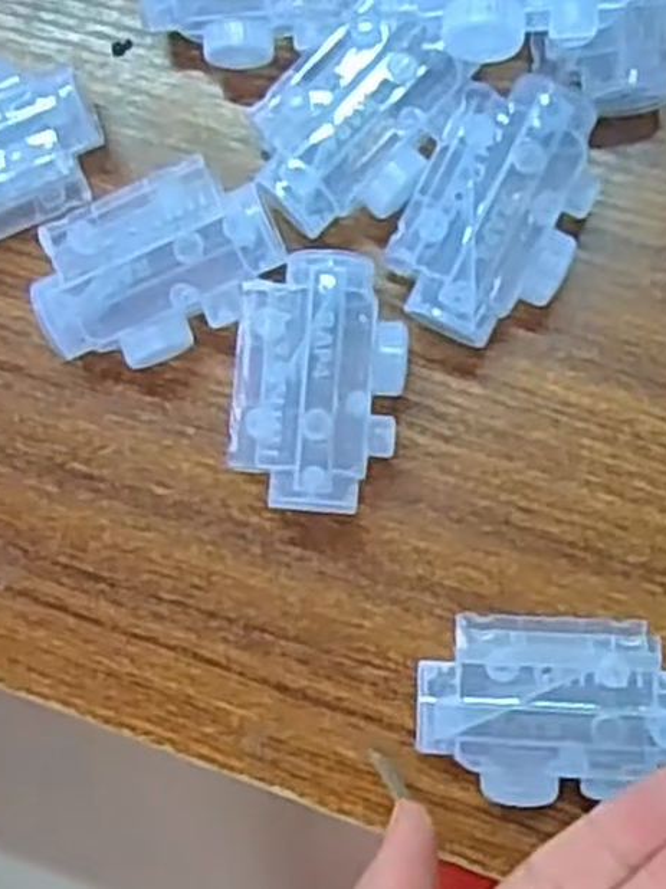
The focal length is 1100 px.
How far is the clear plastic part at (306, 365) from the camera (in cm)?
30.5
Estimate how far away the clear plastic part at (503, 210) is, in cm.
30.1
